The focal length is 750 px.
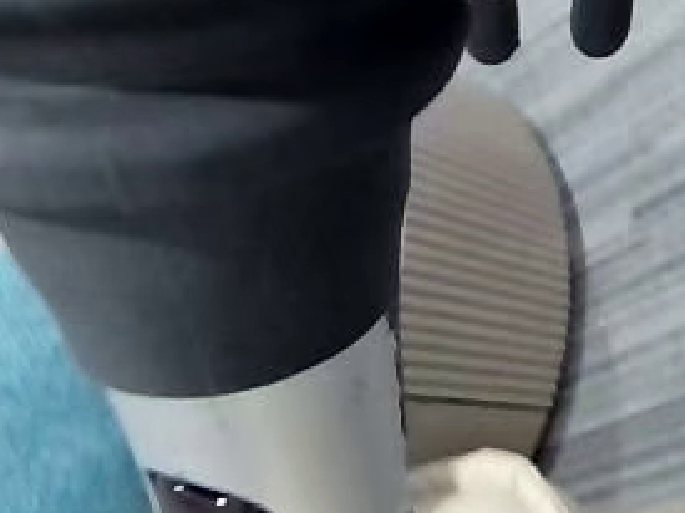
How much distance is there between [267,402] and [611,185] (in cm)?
69.0

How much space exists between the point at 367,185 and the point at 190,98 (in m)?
0.01

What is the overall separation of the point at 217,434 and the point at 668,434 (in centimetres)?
63.9

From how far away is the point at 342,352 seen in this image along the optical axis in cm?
6.6

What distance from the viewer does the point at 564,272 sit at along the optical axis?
2.382ft

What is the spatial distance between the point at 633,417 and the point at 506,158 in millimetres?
303

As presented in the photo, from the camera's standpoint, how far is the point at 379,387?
7.2 cm

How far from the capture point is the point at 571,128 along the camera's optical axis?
2.447 ft

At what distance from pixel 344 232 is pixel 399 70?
0.045 ft

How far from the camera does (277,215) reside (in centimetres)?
5.7

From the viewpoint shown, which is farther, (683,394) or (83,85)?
(683,394)

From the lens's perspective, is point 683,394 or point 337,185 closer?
point 337,185

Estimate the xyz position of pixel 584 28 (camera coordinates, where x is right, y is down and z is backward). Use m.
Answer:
(0.060, -0.057, -0.178)

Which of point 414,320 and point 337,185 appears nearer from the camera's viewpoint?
point 337,185

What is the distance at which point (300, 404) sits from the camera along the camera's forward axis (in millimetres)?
66

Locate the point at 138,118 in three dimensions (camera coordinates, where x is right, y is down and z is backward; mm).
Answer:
(-13, -9, -53)

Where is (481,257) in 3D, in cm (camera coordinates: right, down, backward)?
(13.6, 0.2, -72.2)

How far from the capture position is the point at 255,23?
1.95 inches

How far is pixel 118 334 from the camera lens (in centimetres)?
6.2

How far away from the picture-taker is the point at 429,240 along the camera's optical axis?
68.4 centimetres
